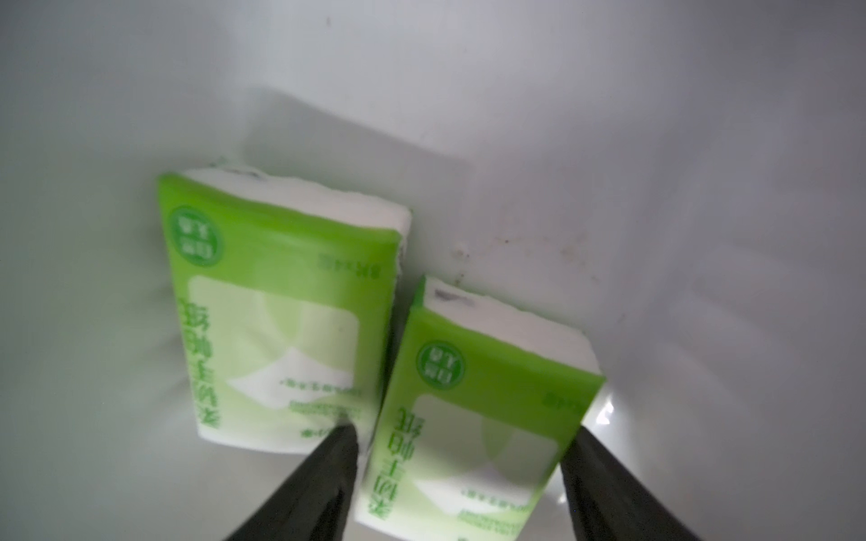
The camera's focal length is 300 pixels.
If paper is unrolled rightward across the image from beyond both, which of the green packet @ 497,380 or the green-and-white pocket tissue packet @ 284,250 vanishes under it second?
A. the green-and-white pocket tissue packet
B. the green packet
B
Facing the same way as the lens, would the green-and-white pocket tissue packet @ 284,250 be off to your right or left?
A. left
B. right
A
